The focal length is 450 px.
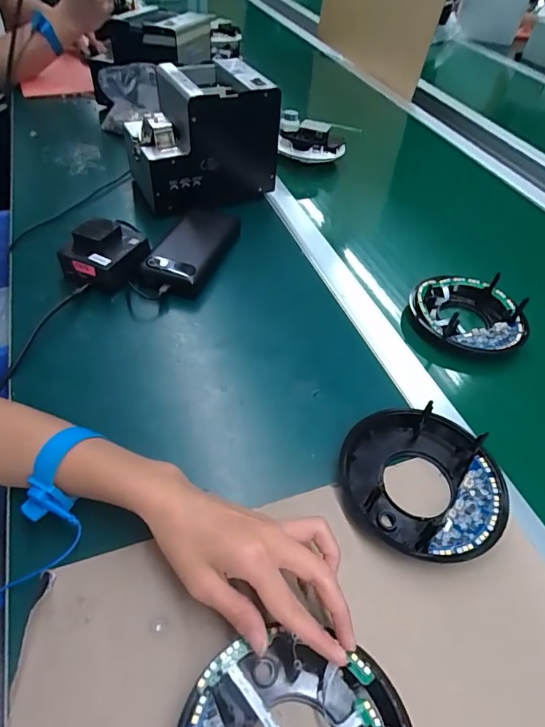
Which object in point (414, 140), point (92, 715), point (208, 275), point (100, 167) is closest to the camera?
point (92, 715)

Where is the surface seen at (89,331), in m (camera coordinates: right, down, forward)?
(-0.186, -0.033, 0.457)

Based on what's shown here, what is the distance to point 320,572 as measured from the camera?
0.911ft

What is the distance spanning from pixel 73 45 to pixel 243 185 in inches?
24.12

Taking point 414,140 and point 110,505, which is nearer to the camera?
point 110,505

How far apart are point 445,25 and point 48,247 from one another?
1.517 m

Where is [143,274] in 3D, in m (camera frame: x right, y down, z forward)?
(-0.143, -0.099, 0.500)

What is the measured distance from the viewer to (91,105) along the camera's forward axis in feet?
2.691

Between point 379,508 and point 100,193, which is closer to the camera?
point 379,508

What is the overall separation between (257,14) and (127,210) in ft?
4.203

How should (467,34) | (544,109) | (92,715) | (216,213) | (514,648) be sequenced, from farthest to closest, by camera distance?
(467,34) → (544,109) → (216,213) → (514,648) → (92,715)

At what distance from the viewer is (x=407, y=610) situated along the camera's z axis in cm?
32.1

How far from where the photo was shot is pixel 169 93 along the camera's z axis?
54.8 cm

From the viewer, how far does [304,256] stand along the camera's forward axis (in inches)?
22.67

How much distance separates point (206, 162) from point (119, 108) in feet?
0.908

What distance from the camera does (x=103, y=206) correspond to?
611mm

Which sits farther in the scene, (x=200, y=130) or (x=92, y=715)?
(x=200, y=130)

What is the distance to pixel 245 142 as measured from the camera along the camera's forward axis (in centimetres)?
60.0

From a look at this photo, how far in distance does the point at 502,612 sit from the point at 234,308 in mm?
372

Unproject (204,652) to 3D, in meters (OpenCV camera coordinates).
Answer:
(-0.043, 0.182, 0.282)

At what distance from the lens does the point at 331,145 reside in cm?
72.4

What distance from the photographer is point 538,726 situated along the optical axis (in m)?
0.279

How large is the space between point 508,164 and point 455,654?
2.827ft
